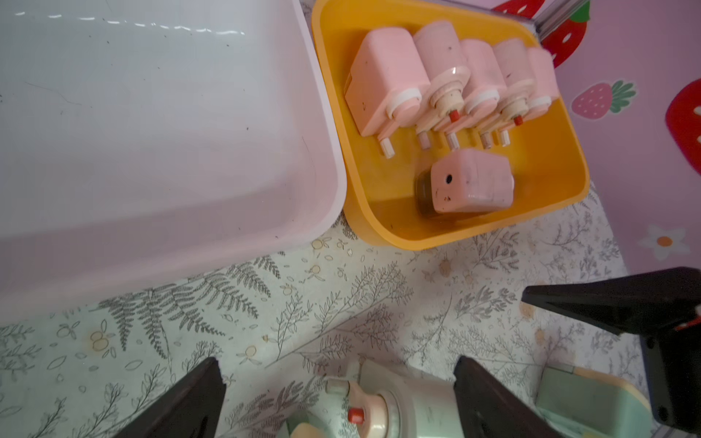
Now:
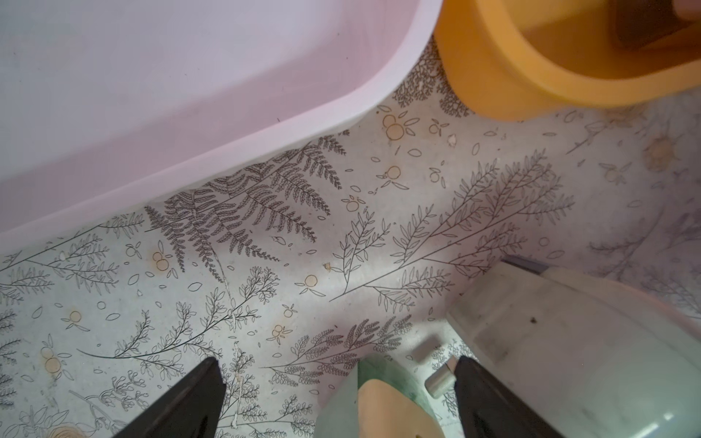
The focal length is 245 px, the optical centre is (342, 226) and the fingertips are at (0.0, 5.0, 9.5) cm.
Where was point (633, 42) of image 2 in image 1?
[425, 215]
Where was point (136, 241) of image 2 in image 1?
[74, 321]
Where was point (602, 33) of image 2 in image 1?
[413, 208]
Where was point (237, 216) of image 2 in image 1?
[192, 298]
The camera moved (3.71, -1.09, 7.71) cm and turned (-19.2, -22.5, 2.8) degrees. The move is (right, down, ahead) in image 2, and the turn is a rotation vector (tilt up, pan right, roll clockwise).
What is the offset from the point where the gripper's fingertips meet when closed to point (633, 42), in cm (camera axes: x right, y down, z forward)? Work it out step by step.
Match in image 1: (425, 215)
Lens distortion: small
Without the rotation = (425, 215) rotated by (19.2, 22.5, -2.8) degrees = (570, 102)
Parallax in x = 570 - 633 = -63 px
Pixels from centre = 570 - 342 = 228 px
Depth = (focal length × move right - pixels from centre × move ahead) / parallax = (245 × 3.71 - 228 × 7.71) / (-63) = (908.95 - 1757.88) / (-63) = -848.93 / (-63) = 13.5 cm
Right of the camera ≈ 16.0 cm
Down from the camera ≈ -9.5 cm
Offset = (right, down, depth) - fingertips = (16.0, -9.5, 13.5) - (0.0, 5.0, 9.5) = (16.0, -14.5, 4.0) cm
Between the fingers? no
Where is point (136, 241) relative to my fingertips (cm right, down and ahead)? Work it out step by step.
Match in image 1: (74, 321)
Lens distortion: small
Without the rotation = (74, 321) rotated by (19.2, 22.5, -2.8) degrees = (238, 229)
Parallax in x = 238 - 136 = 102 px
Pixels from centre = 238 - 342 = -104 px
Depth = (focal length × move right - pixels from centre × move ahead) / parallax = (245 × 3.71 - (-104) × 7.71) / 102 = (908.95 - (-801.84)) / 102 = 1710.79 / 102 = 16.8 cm
Right of the camera = (x - centre x) × depth / focal length = (136 - 342) × 16.8 / 245 = -14.1 cm
Down from the camera = (y - centre y) × depth / focal length = (241 - 226) × 16.8 / 245 = 1.0 cm
Offset = (right, down, depth) - fingertips = (-14.1, 1.0, 16.8) - (0.0, 5.0, 9.5) = (-14.1, -4.0, 7.3) cm
Between the fingers? no
